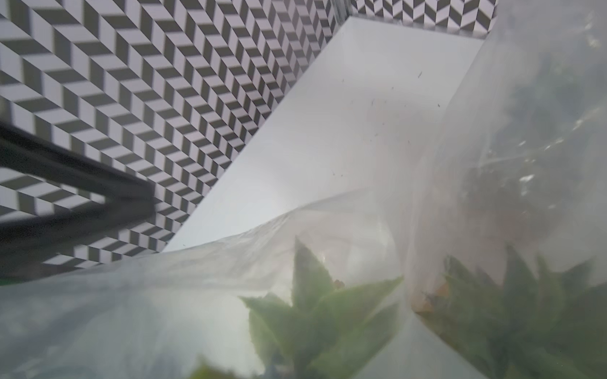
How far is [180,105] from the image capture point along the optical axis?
43.7 cm

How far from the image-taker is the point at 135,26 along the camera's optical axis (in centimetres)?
34.9

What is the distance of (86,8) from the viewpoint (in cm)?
31.1

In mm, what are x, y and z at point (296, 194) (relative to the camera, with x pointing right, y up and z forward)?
(-11, -8, 406)

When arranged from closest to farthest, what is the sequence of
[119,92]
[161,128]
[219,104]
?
[119,92], [161,128], [219,104]

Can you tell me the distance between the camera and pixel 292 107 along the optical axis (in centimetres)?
50.1

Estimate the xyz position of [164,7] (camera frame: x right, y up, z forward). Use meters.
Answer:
(-0.202, 0.245, 0.363)

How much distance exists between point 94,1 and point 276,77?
320mm

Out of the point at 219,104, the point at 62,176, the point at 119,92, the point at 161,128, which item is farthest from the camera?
the point at 219,104

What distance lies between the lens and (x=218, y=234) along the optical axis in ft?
1.413

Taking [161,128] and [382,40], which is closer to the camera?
[161,128]

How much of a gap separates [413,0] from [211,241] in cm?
56.6

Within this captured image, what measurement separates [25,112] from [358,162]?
0.445 meters

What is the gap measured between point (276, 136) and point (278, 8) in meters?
0.241

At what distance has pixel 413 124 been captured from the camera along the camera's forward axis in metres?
0.387

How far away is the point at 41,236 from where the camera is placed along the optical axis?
75 mm

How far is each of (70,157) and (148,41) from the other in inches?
14.63

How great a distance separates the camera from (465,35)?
0.443 m

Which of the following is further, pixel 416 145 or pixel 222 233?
pixel 222 233

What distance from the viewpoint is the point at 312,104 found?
1.590 feet

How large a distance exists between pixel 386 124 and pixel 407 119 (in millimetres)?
32

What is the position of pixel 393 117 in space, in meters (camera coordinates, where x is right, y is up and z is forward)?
(0.150, 0.111, 0.405)
